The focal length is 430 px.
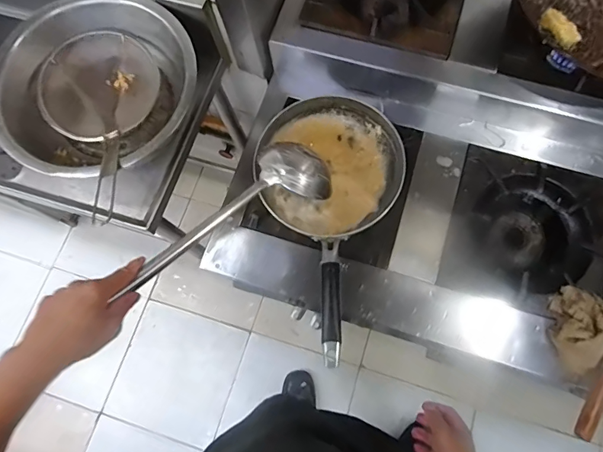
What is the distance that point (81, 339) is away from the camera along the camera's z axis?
1.685 ft

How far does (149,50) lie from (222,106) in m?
0.269

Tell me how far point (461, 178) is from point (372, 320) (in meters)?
0.330

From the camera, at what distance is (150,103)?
0.811 metres

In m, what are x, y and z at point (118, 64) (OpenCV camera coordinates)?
(-0.352, -0.313, 0.839)

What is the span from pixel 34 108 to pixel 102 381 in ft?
3.375

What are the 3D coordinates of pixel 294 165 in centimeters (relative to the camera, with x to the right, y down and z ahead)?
(-1.2, -10.4, 73.5)

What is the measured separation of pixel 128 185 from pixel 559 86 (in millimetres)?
831

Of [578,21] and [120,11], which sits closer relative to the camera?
[578,21]

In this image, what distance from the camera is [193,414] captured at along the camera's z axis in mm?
1435

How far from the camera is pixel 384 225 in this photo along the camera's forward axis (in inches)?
32.67

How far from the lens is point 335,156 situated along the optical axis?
823mm

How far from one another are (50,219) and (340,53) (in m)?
1.288

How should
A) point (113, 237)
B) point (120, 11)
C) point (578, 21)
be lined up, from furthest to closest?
point (113, 237), point (120, 11), point (578, 21)

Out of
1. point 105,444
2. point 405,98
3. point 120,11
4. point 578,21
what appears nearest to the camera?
point 578,21

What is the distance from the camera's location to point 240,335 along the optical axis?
4.852 ft

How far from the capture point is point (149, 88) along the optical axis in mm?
812

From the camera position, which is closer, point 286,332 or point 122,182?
point 122,182

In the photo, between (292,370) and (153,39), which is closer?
(153,39)

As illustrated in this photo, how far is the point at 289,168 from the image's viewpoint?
2.273ft

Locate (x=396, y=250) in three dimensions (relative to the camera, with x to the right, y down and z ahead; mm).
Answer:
(182, 46, 821)

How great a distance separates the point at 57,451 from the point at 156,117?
1168 mm

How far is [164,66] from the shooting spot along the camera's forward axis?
0.814m
